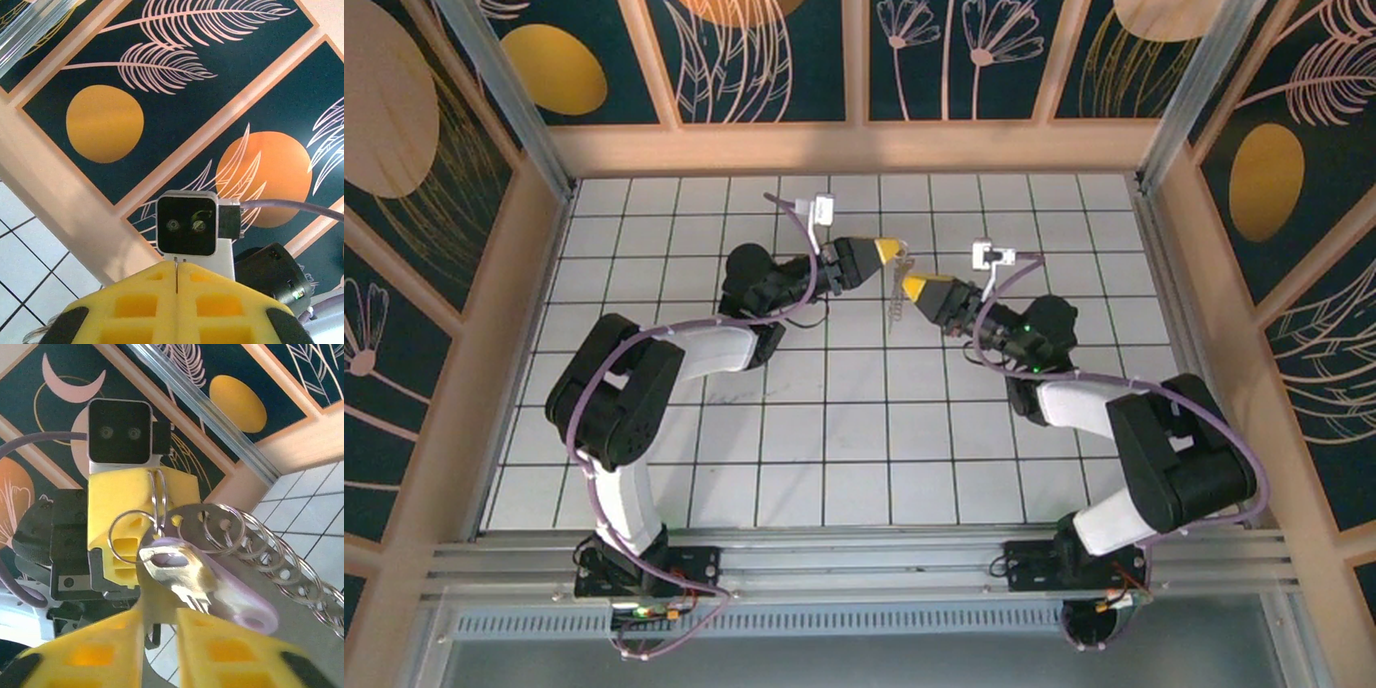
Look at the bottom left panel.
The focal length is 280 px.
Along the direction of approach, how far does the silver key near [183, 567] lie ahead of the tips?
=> 0.8 inches.
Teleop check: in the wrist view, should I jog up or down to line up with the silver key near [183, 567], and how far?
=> 0.3 inches up.
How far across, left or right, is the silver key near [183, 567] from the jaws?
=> 0.4 inches to the right.
